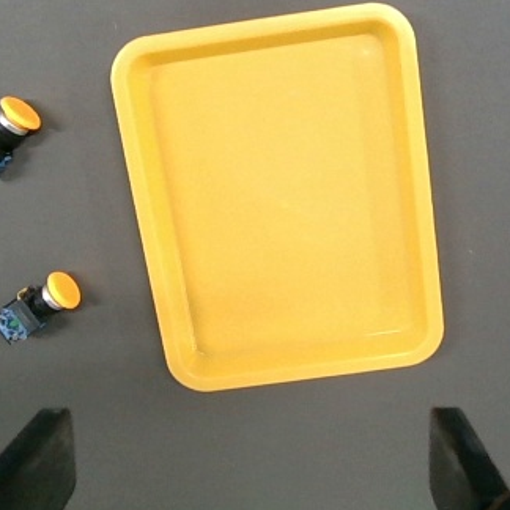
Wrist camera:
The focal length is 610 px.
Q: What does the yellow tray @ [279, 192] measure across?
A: approximately 26.6 centimeters
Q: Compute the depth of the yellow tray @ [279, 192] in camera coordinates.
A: approximately 57.2 centimeters
